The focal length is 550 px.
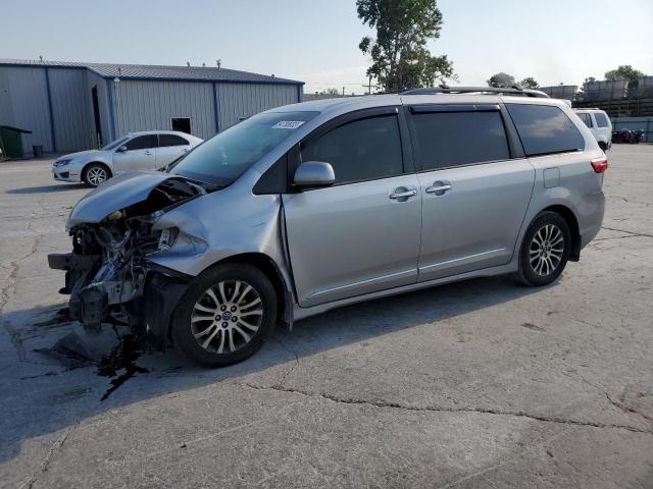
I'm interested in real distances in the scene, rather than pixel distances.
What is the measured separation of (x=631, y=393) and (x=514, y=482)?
132 cm

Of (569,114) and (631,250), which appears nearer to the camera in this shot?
(569,114)

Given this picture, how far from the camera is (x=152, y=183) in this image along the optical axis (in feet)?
13.0

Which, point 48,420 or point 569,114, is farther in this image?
point 569,114

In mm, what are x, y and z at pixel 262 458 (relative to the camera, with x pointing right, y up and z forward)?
(-328, -1106, 2816)

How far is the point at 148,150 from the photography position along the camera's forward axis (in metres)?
15.0

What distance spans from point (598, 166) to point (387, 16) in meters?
54.4

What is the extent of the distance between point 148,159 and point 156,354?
11853 mm

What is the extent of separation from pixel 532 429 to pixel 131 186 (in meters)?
3.13

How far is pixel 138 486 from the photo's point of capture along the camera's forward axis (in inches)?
103

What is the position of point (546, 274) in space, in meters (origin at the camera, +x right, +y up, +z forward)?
(2.24, -0.31, 5.56)

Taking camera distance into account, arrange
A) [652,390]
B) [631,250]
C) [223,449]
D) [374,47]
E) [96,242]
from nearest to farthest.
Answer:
[223,449] < [652,390] < [96,242] < [631,250] < [374,47]

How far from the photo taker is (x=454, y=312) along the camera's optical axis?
494 centimetres

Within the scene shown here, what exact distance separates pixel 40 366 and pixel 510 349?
11.3 ft

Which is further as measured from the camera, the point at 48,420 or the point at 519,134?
the point at 519,134

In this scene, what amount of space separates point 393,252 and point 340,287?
1.78 ft

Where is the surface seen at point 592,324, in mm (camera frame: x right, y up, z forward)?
(2247, -677, 4625)

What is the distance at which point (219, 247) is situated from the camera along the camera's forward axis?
365 cm

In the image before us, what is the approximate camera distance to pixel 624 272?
6137 millimetres

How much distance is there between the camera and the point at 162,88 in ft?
101

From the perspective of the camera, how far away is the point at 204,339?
12.3ft

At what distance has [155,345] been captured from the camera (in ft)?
12.0

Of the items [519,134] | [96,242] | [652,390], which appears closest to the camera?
[652,390]
